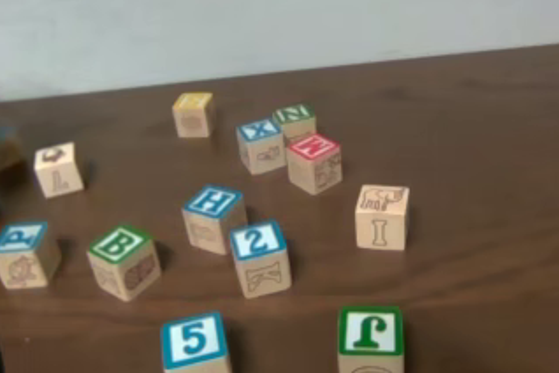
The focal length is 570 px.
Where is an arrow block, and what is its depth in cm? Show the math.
Location: (53, 162)
Opposite edges: (51, 146), (63, 194)
Size in the image = sqrt((63 - 51)^2 + (194 - 146)^2) = 49 px
Real size ≈ 3.9 cm
Depth = focal length * real size / size in the image = 570 * 3.9 / 49 = 45.4 cm
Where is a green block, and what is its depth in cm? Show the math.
Location: (370, 326)
Opposite edges: (340, 330), (401, 330)
Size in the image = 401 - 340 = 61 px
Real size ≈ 2.9 cm
Depth = focal length * real size / size in the image = 570 * 2.9 / 61 = 27.1 cm
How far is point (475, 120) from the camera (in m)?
0.49
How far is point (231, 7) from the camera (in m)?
0.59
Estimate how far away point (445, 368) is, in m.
0.28
